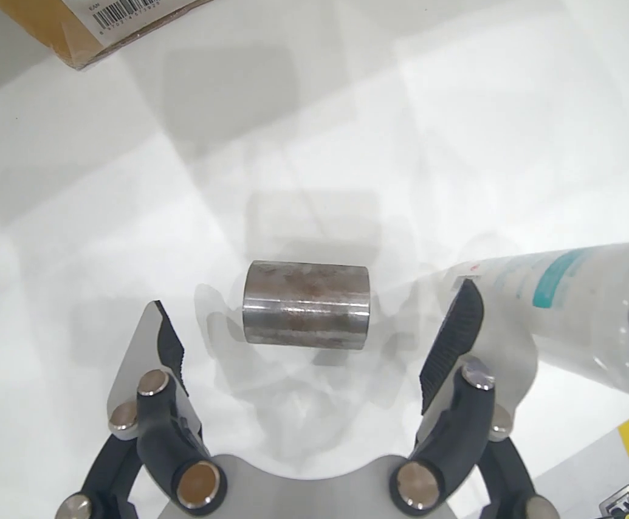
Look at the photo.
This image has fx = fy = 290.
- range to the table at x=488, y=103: 17.7 cm
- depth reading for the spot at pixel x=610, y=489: 69.5 cm
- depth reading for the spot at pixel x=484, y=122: 17.7 cm
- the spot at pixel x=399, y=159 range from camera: 17.7 cm
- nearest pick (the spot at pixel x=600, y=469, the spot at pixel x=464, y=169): The spot at pixel x=464, y=169
